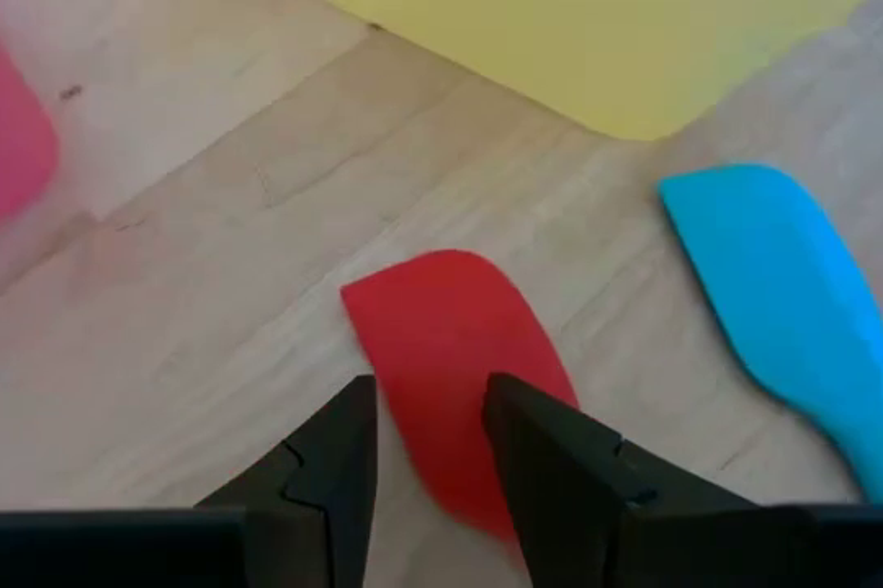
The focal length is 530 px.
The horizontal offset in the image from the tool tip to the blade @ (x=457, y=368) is 0.6 cm right.
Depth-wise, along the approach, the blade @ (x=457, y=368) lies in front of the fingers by 0.5 cm.
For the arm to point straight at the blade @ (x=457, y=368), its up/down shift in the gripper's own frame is 0.3 cm up.
